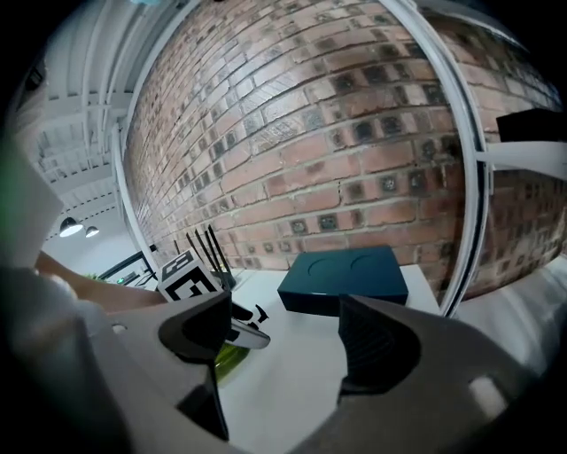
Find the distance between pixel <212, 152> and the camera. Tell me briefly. Pixel <212, 152> sits about 38.5 centimetres away.
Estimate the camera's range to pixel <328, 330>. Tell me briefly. Its depth is about 21.0 centimetres.
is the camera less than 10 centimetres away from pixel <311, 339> No
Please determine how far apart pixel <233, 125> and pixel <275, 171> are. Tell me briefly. Roughly 19.7 centimetres in a straight line.
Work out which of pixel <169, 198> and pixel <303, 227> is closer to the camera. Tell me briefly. Looks like pixel <303, 227>.
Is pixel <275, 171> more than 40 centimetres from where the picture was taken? No
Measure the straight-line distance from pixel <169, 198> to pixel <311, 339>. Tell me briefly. Close to 90.8 centimetres.
